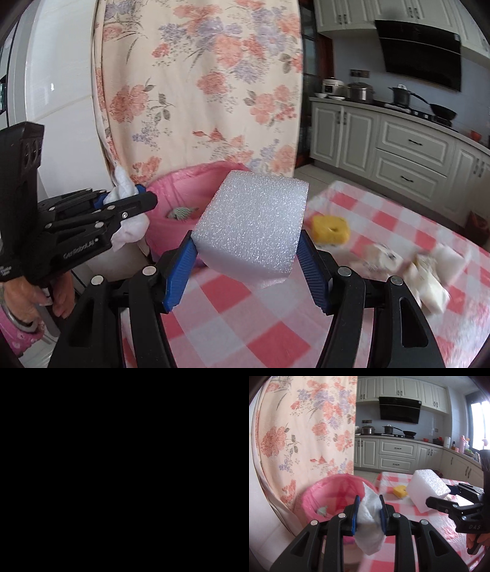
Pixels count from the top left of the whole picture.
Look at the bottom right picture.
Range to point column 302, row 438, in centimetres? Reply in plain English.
In this image, the depth of point column 302, row 438 is roughly 28.3 cm.
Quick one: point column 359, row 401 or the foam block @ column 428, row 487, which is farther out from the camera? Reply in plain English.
Looking at the foam block @ column 428, row 487 and point column 359, row 401, the one further back is point column 359, row 401.
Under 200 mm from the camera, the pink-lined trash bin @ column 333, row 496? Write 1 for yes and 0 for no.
0
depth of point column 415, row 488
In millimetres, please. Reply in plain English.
In camera coordinates, point column 415, row 488 has a depth of 147 mm.
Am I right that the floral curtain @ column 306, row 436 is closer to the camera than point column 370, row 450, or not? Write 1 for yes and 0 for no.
1
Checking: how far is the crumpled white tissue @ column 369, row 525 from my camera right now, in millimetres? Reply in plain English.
Measured from the camera, the crumpled white tissue @ column 369, row 525 is 79 mm away.
